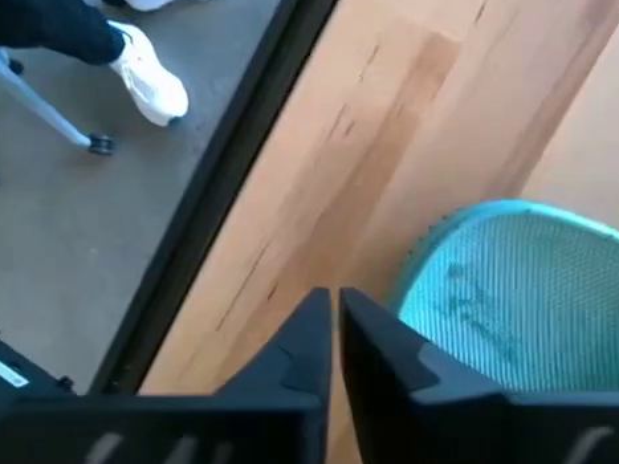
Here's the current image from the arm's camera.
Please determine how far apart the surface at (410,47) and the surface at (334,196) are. Roughly 0.064 m.
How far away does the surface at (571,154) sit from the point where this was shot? Around 0.156 m.
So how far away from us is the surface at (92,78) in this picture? Estimated at 1.045 m.
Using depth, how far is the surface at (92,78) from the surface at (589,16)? Best guess: 1.135 m.
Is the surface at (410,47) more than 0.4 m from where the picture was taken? No
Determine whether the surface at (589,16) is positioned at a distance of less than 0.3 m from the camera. Yes
